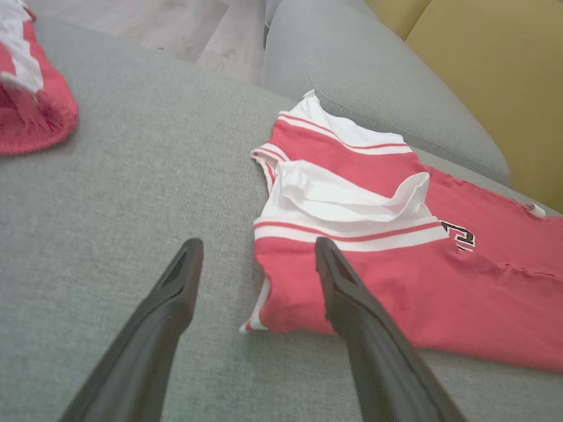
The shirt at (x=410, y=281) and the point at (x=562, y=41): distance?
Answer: 929 mm
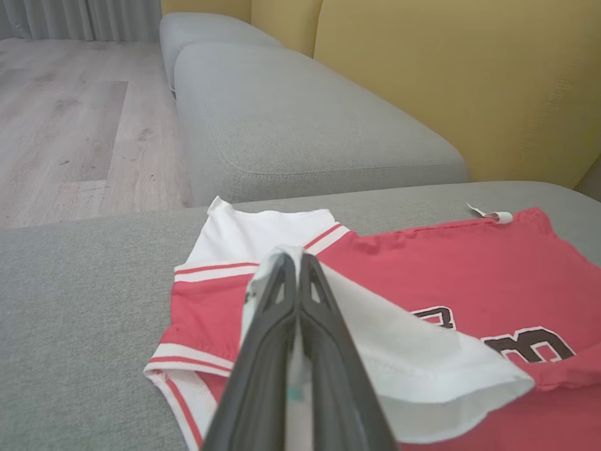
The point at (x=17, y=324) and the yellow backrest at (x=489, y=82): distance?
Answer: 849 mm
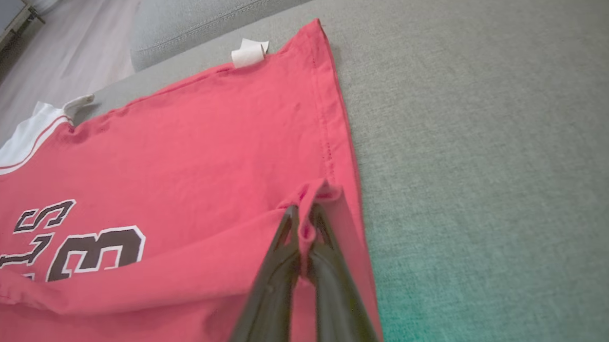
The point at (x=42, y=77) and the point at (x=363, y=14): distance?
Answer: 2107 mm
